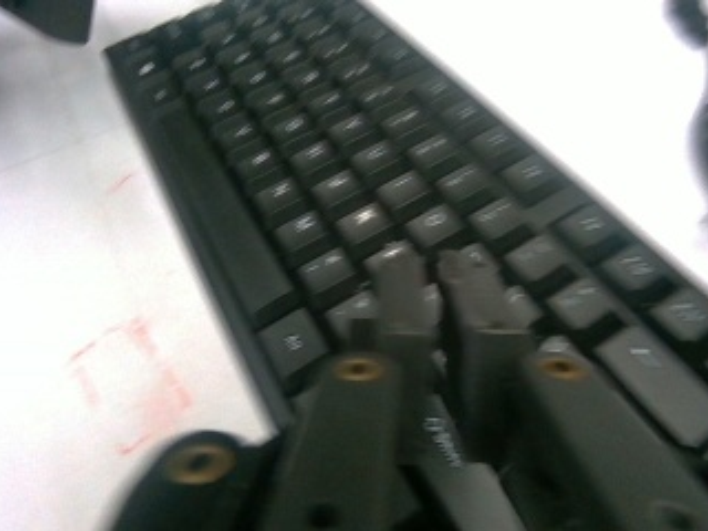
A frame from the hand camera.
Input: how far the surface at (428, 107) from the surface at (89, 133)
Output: 16.2 cm.
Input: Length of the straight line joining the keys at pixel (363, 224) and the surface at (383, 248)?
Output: 1.2 cm.
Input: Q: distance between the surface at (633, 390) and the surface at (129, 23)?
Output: 31.6 cm.
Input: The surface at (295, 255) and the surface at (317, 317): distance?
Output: 2.3 cm.
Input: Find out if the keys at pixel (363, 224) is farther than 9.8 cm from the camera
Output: Yes.
